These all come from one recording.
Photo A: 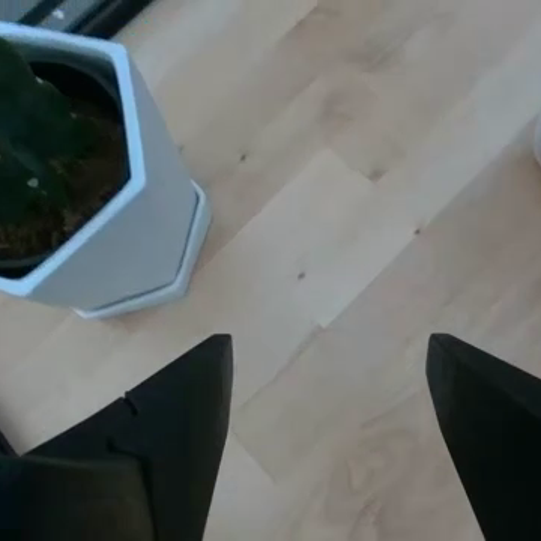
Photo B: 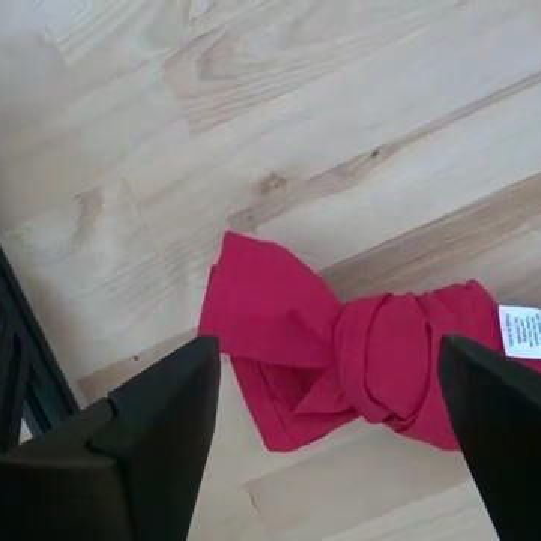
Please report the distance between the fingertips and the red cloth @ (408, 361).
12.0cm
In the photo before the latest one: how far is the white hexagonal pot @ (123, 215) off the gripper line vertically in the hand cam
Up 0.5cm
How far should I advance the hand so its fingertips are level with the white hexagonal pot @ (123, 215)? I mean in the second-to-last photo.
12.1cm
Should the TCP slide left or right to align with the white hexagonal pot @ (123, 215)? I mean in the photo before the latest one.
Left
